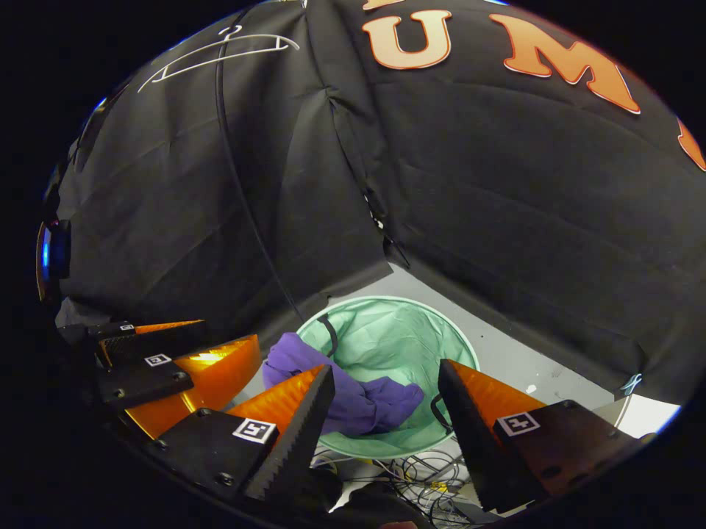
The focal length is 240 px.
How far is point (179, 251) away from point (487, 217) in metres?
1.05

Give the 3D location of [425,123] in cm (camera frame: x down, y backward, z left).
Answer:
(-49.2, -57.4, -20.6)

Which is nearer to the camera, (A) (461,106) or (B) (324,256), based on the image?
(A) (461,106)

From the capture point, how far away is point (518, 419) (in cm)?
5.7

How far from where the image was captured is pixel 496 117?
1.327 feet

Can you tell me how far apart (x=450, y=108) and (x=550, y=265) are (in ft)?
1.97

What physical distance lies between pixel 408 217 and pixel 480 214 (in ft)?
0.99

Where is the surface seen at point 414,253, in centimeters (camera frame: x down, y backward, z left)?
(-5.2, -97.4, -26.0)

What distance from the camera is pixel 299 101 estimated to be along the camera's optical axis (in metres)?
0.66

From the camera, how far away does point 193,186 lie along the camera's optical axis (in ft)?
2.03

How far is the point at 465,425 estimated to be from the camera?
8.0cm

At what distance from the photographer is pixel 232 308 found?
38.49 inches

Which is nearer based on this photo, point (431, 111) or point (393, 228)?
point (431, 111)

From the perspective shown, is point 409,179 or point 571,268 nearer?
point 571,268

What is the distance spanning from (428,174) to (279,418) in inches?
30.91

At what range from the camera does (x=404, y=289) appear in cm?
95.6

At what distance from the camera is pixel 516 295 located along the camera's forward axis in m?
0.67
